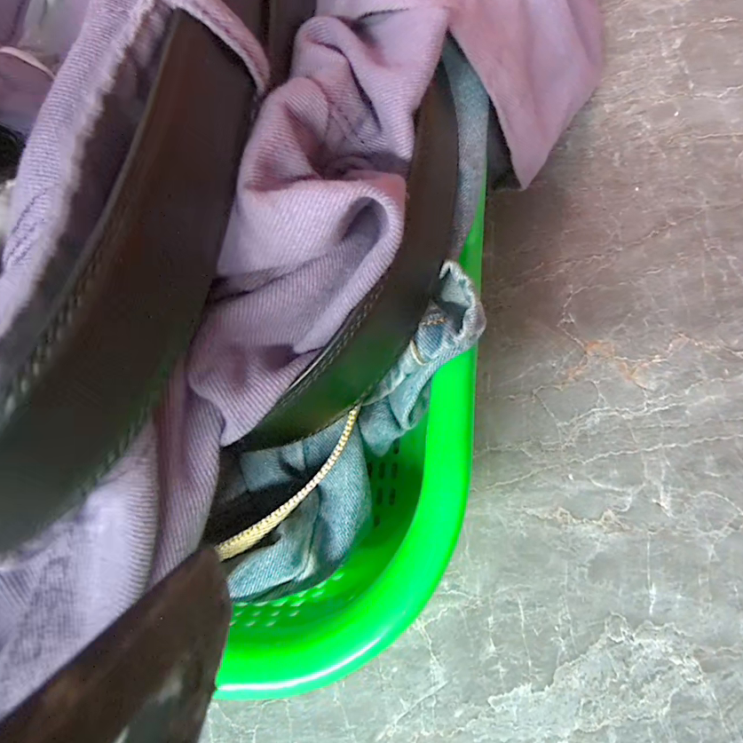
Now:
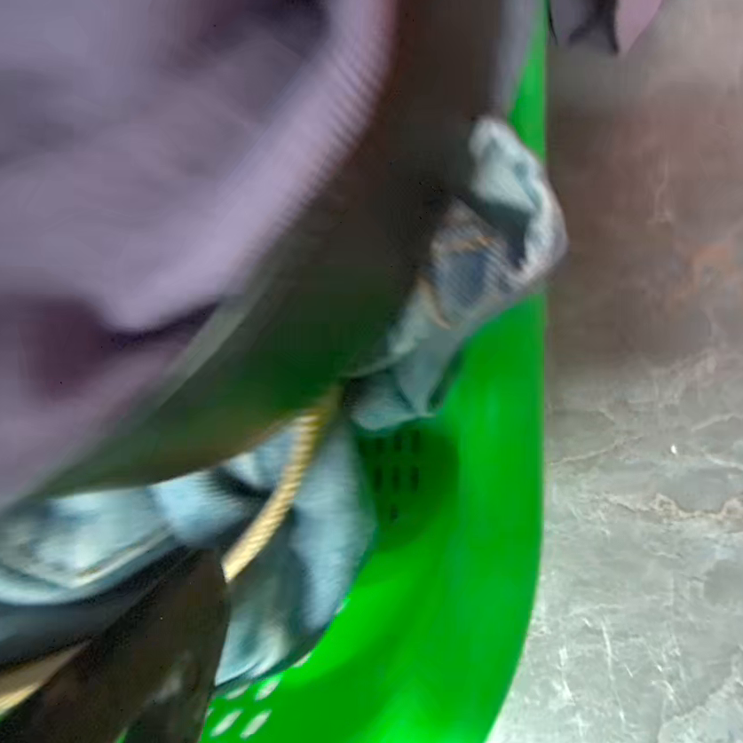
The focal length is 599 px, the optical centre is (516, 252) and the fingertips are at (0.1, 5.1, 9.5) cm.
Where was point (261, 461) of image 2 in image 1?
[306, 453]
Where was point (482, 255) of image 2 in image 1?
[441, 327]
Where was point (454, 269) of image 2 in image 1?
[426, 334]
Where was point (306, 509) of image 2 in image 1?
[330, 489]
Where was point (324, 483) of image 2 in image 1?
[343, 470]
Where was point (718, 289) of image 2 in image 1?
[603, 369]
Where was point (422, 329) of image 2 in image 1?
[408, 367]
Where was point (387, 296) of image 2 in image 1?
[398, 344]
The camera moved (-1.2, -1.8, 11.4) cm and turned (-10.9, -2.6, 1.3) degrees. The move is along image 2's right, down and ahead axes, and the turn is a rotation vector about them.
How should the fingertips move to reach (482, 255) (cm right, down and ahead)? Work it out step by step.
Same point in image 1: (441, 327)
Lens distortion: small, but non-square pixels can throw off triangulation
Depth by eye ≈ 11.9 cm
Right of the camera = (x − centre x) × depth / focal length = (482 − 516) × 11.9 / 599 = -0.7 cm
Down from the camera = (y − centre y) × depth / focal length = (255 − 252) × 11.9 / 599 = 0.1 cm
Offset = (right, down, depth) − fingertips = (-0.7, 0.1, 11.9) − (0.1, 5.1, 9.5) = (-0.8, -5.0, 2.4) cm
Between the fingers? no
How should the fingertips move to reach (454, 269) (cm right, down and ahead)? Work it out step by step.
Same point in image 1: (426, 334)
Lens distortion: small, but non-square pixels can throw off triangulation
Depth by eye ≈ 12.1 cm
Right of the camera = (x − centre x) × depth / focal length = (454 − 516) × 12.1 / 599 = -1.3 cm
Down from the camera = (y − centre y) × depth / focal length = (269 − 252) × 12.1 / 599 = 0.3 cm
Offset = (right, down, depth) − fingertips = (-1.3, 0.3, 12.1) − (0.1, 5.1, 9.5) = (-1.4, -4.8, 2.6) cm
Between the fingers? no
